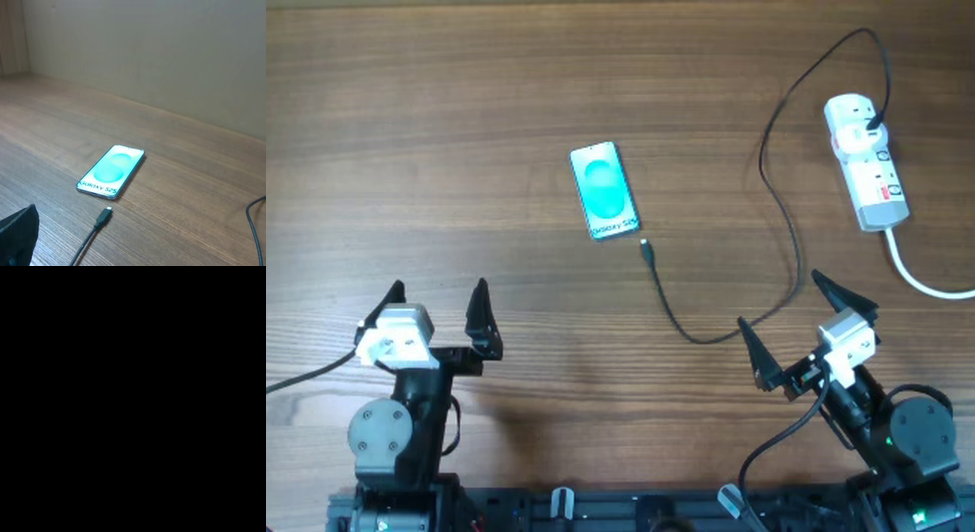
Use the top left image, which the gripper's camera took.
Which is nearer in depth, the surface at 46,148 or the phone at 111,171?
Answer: the phone at 111,171
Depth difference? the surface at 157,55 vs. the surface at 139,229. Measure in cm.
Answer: around 34.6 cm
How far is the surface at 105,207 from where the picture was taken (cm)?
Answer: around 34.8 cm
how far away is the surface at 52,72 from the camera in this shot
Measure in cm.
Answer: around 96.1 cm
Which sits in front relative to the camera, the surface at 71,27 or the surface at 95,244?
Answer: the surface at 95,244
